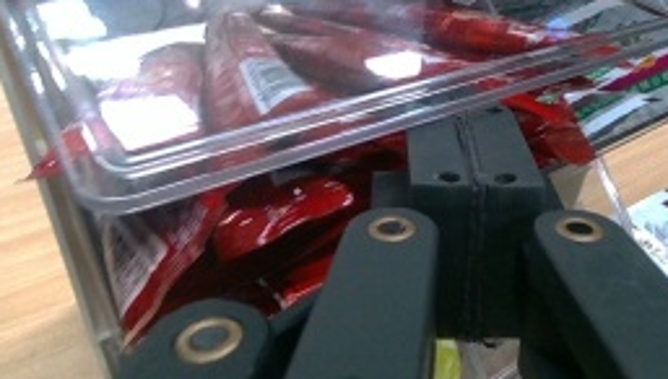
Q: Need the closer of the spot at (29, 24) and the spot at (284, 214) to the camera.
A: spot at (284, 214)
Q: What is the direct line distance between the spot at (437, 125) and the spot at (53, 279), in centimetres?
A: 30.4
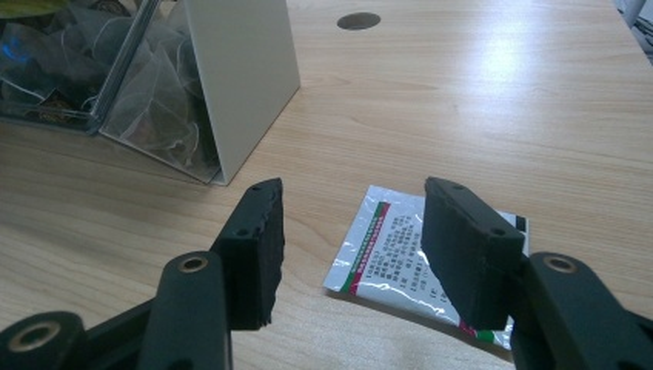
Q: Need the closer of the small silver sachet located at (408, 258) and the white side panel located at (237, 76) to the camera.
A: small silver sachet
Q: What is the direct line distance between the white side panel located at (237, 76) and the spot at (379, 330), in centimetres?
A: 16.5
